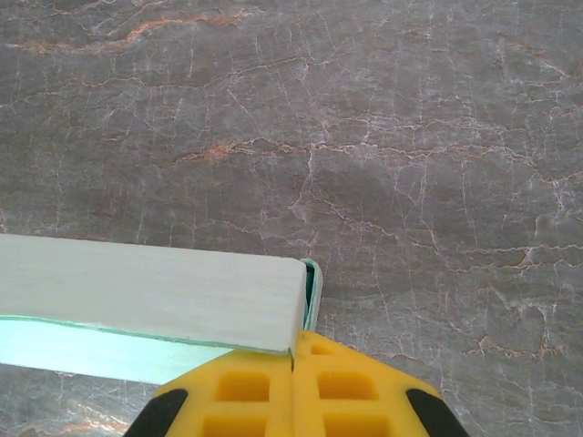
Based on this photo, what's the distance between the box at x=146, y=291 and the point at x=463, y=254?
17.8 cm
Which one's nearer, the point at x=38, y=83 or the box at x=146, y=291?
the box at x=146, y=291
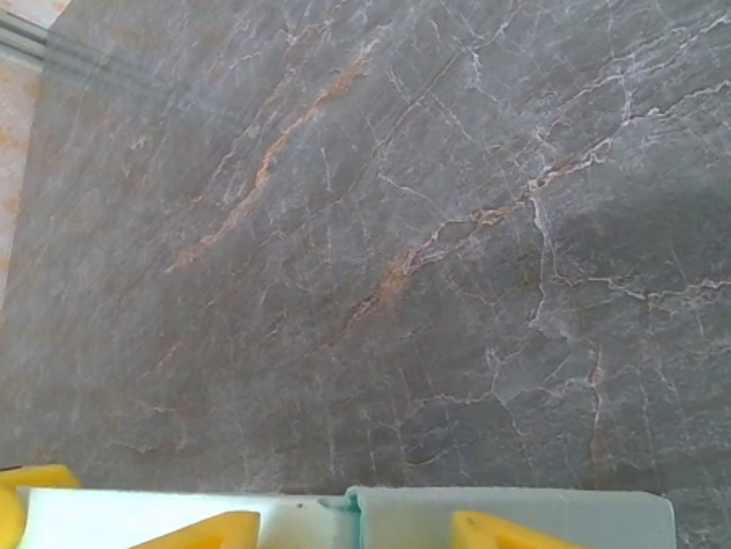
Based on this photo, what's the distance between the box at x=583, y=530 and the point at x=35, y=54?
81.5 cm
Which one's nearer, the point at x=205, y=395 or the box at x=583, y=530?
the box at x=583, y=530
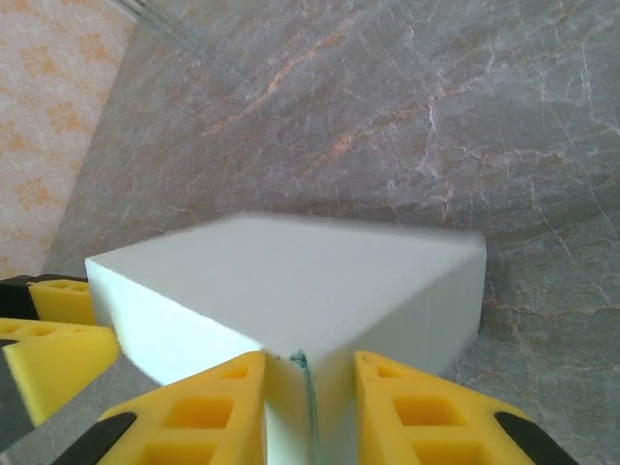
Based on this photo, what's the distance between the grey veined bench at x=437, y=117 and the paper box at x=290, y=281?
13.5 cm
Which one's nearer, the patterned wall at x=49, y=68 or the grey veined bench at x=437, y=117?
the grey veined bench
